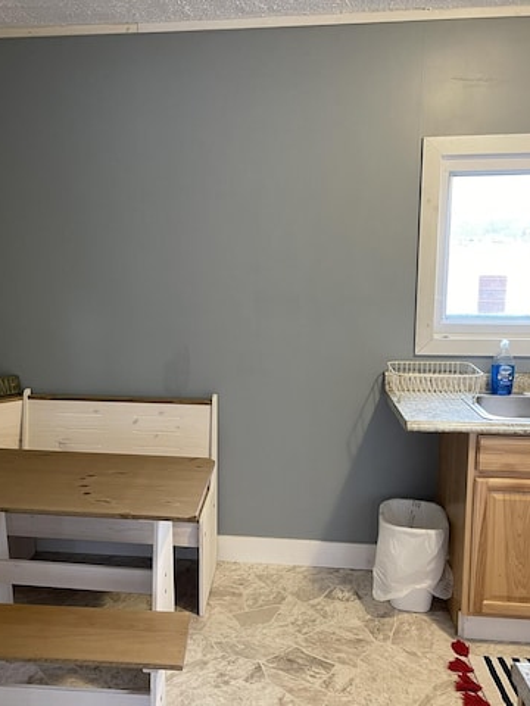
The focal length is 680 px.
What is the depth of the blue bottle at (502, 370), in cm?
304.5
